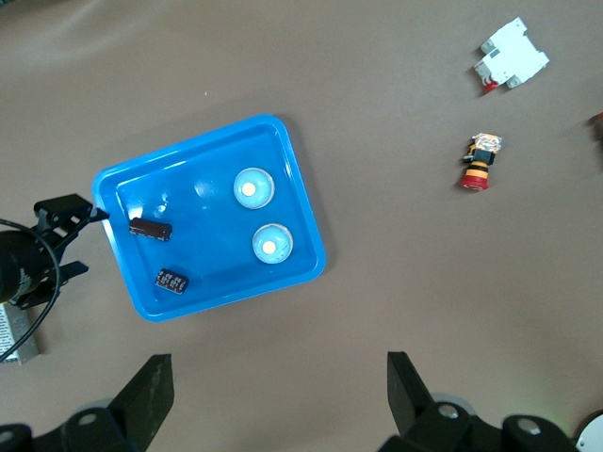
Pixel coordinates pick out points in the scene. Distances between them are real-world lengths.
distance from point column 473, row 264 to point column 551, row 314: 149 mm
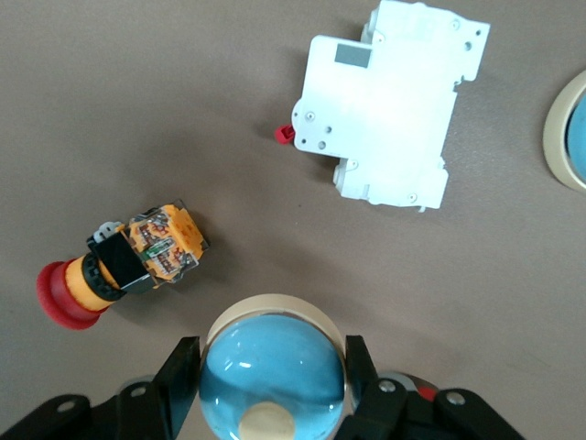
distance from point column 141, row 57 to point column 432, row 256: 180 mm
